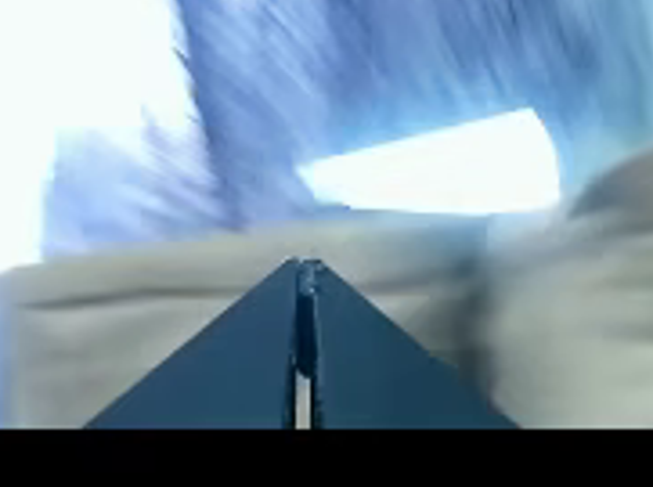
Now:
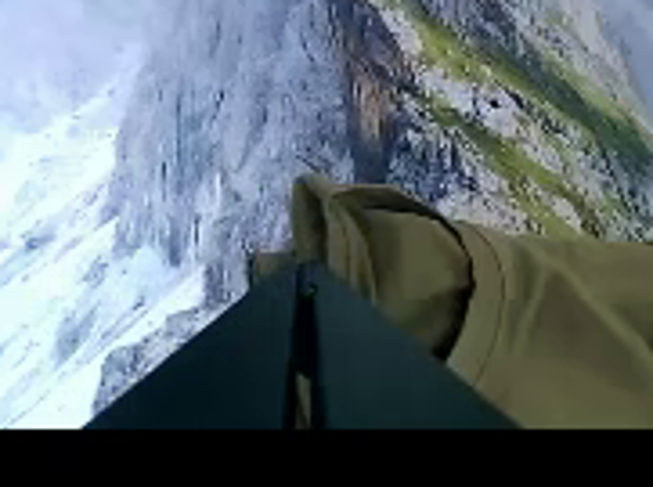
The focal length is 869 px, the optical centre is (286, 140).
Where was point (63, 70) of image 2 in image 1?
out of view
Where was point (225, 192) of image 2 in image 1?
out of view
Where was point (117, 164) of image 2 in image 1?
out of view
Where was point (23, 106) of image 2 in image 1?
out of view
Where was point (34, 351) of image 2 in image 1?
out of view
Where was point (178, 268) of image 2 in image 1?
out of view
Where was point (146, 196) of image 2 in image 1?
out of view
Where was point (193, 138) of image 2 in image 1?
out of view
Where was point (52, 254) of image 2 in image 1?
out of view
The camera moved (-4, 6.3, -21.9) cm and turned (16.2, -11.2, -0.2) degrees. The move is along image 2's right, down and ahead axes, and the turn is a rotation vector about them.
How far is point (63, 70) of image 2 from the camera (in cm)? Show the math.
In image 1: out of view, so can't triangulate
Depth by eye ≈ 50.2 cm
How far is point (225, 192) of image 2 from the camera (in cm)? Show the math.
In image 1: out of view, so can't triangulate
Depth by eye ≈ 52.2 cm
